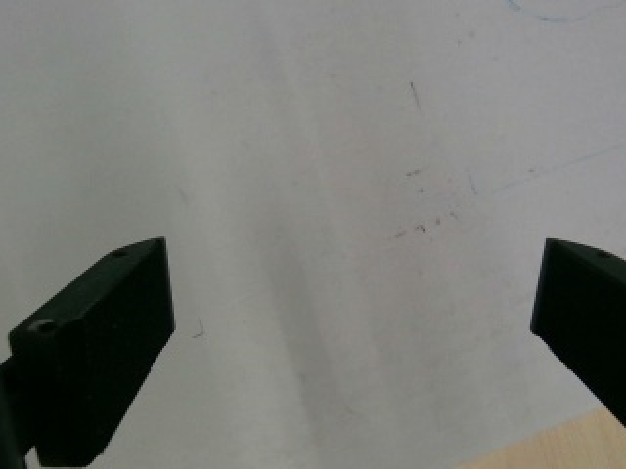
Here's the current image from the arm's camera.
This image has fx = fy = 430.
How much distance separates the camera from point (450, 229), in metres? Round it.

Roughly 0.21 m from the viewpoint.

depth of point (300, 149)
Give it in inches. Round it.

Depth: 8 in.

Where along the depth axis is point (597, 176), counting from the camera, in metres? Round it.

I'd say 0.22 m.

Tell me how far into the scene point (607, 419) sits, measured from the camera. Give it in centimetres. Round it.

I'd estimate 21 cm.

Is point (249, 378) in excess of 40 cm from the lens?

No

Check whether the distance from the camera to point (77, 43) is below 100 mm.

No

